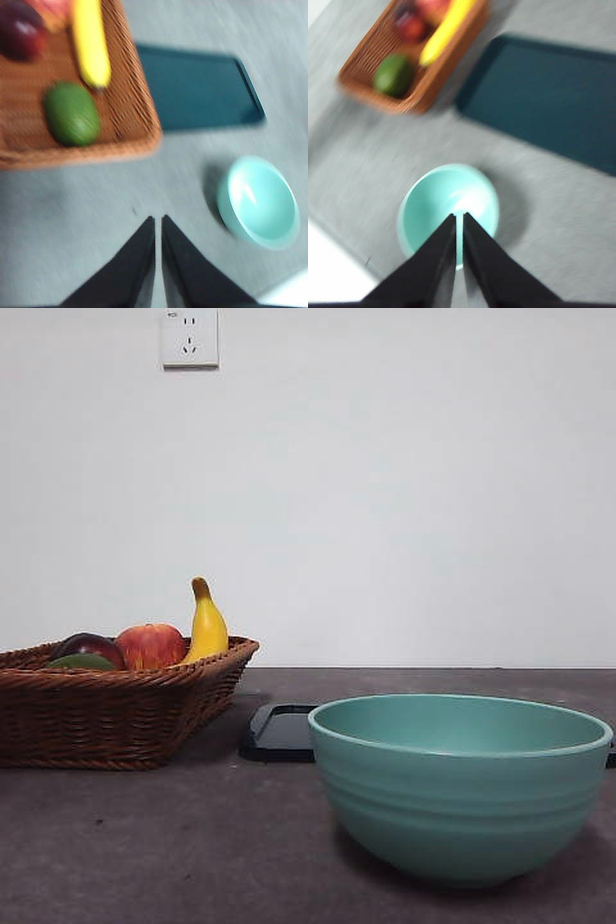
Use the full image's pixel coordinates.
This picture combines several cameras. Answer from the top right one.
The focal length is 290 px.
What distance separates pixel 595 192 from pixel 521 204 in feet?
0.277

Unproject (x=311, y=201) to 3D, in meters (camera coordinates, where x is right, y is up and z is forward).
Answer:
(-0.253, -0.079, 0.486)

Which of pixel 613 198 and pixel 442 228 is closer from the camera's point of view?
pixel 442 228

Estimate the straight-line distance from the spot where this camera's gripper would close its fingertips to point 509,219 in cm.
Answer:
24.4

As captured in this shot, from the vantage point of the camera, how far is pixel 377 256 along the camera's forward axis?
39.9 centimetres

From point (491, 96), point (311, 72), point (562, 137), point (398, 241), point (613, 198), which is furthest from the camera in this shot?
point (311, 72)

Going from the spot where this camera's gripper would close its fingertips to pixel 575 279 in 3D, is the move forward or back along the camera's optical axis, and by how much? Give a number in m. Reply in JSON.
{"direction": "forward", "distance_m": 0.180}

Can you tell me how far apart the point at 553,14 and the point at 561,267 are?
14.83 inches

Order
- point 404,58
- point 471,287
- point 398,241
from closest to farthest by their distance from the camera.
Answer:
point 471,287
point 398,241
point 404,58

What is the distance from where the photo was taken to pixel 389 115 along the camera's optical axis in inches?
19.85

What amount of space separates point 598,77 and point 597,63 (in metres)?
0.023

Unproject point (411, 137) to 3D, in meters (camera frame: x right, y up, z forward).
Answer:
(-0.082, 0.026, 0.465)

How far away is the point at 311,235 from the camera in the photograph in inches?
17.90

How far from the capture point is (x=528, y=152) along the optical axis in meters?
0.381

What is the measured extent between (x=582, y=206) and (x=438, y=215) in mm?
177

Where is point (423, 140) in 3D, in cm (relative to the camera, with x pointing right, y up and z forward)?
(-6.1, 2.1, 45.3)

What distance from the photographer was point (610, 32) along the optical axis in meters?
0.410

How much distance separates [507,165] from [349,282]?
267 mm

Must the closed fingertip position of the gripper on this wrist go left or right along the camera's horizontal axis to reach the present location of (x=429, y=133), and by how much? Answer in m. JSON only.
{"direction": "left", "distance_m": 0.051}

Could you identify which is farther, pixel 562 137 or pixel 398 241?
pixel 398 241

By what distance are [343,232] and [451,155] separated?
20.2cm

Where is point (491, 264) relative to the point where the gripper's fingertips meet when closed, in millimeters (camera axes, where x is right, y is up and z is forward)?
(9, -2, -42)

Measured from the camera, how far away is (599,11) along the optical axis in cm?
43.3

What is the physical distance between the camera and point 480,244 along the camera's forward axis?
0.305 ft

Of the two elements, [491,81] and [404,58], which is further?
[404,58]

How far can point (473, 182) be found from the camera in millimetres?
359

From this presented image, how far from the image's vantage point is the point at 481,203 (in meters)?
0.374
